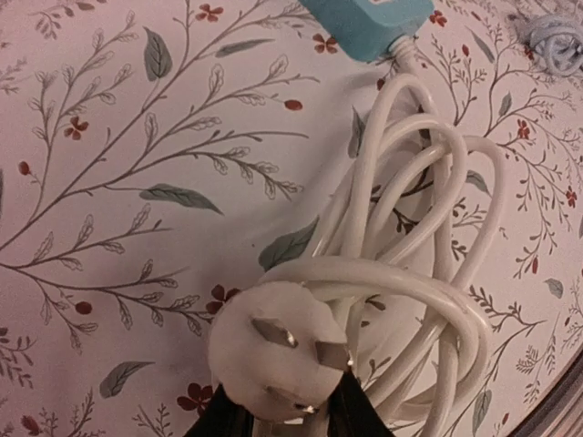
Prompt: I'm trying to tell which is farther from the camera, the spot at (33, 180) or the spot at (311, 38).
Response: the spot at (311, 38)

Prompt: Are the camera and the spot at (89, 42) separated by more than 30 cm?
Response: nope

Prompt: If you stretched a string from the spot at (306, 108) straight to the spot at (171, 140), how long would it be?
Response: 6.2 cm

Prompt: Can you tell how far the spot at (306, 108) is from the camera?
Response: 13.6 cm

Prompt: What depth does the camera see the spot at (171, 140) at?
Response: 12.4 cm

